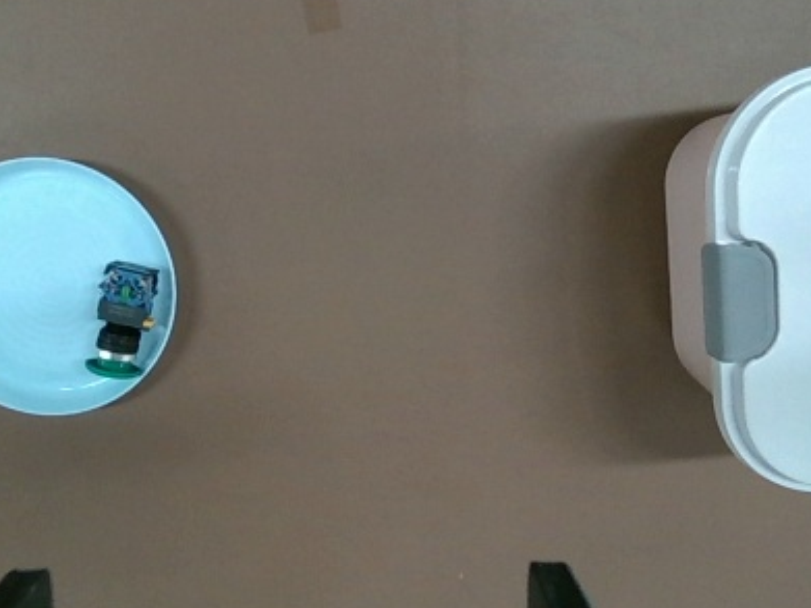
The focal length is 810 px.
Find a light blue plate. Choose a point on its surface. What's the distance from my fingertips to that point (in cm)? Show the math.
Where the fingertips would meet: at (296, 580), depth ≈ 16.4 cm
Light blue plate: at (15, 247), depth ≈ 57.5 cm
Ahead = object depth - fingertip depth = 57.5 - 16.4 = 41.1 cm
Right of the fingertips ≈ -22.7 cm
Down from the fingertips ≈ -8.3 cm
Distance = sqrt(ahead^2 + right^2 + down^2) = sqrt(41.1^2 + (-22.7)^2 + (-8.3)^2) = 47.7 cm
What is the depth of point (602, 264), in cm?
58.0
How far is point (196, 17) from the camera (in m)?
0.55
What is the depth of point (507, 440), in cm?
60.2
